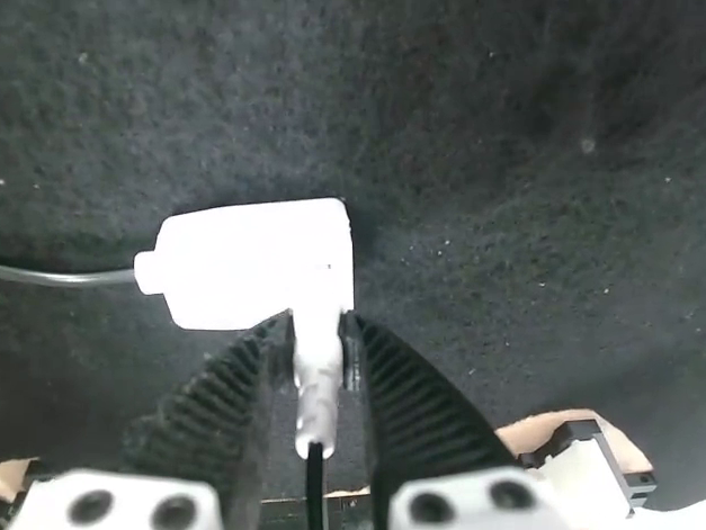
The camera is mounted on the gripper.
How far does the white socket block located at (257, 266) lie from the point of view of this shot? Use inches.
Maybe 5.2 in.
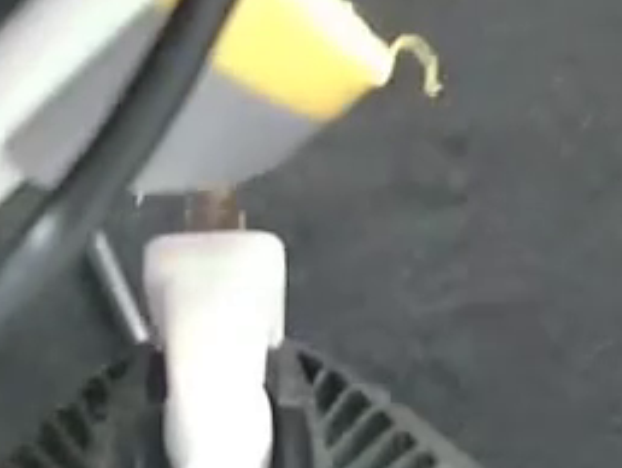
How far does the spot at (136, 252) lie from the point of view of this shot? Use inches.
Maybe 7.4 in.
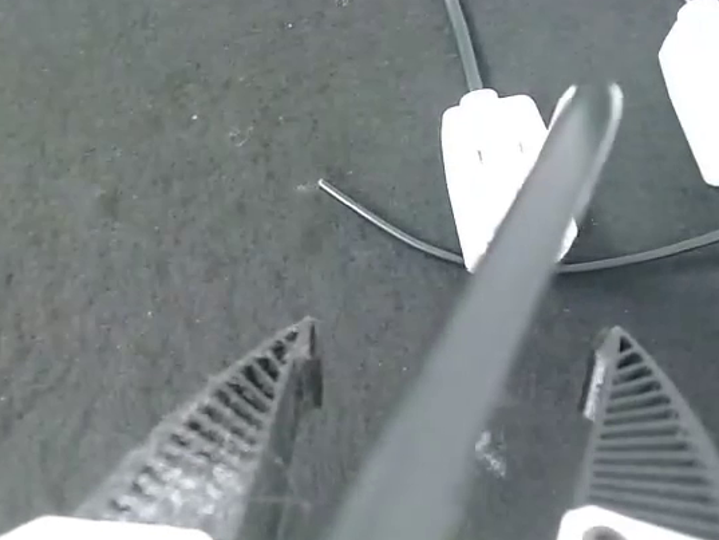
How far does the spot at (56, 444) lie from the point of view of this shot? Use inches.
Maybe 7.6 in.
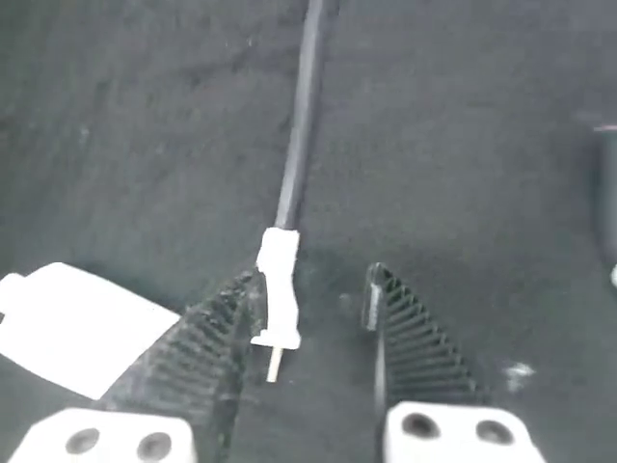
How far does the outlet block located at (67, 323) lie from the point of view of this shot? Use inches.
Maybe 5.7 in.
